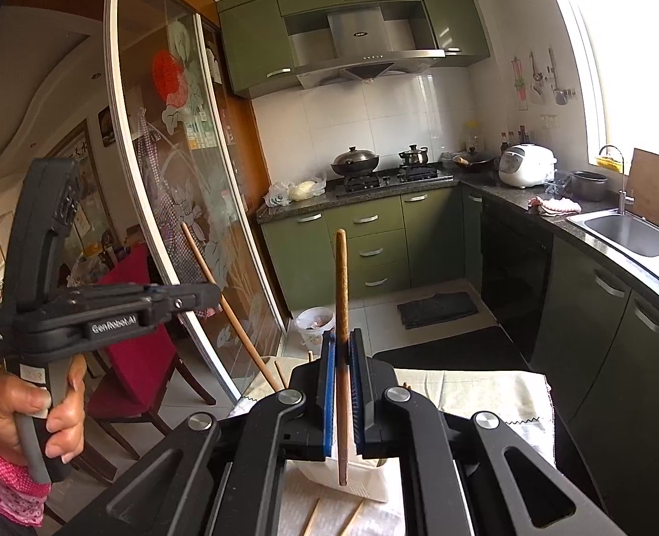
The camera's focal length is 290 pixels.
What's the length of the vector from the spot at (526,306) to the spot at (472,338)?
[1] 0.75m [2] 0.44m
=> [2]
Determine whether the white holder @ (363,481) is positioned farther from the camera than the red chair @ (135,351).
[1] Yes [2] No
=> [2]
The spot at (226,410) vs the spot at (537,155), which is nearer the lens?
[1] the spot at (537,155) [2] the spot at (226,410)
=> [1]
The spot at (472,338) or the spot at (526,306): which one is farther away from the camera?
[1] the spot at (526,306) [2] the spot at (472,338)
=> [2]
